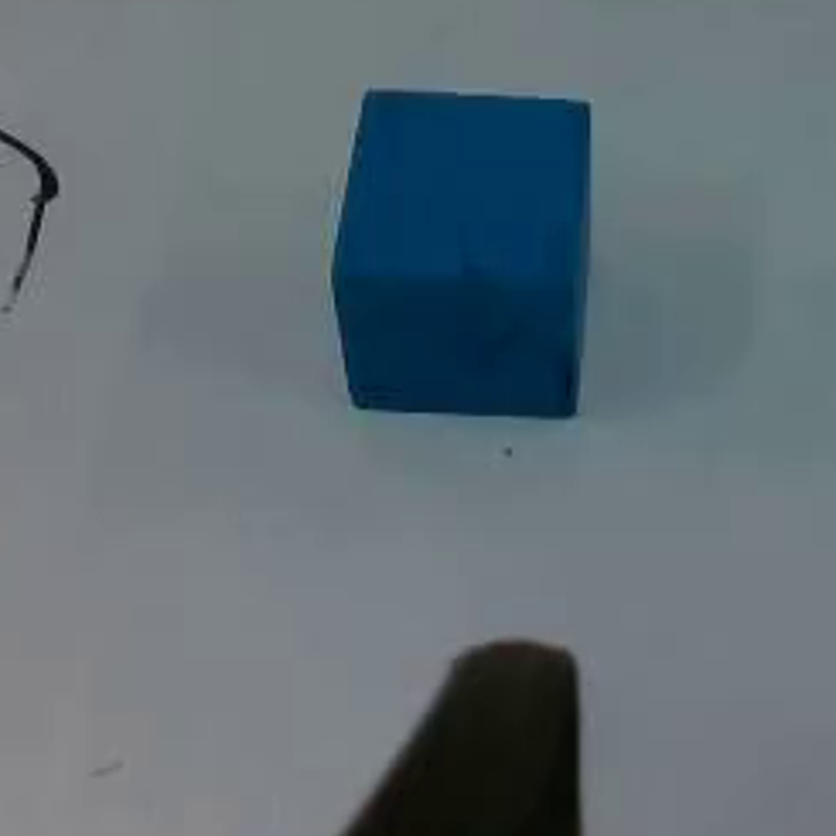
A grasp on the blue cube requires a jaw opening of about 5 centimetres.
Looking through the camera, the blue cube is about 41 centimetres away.
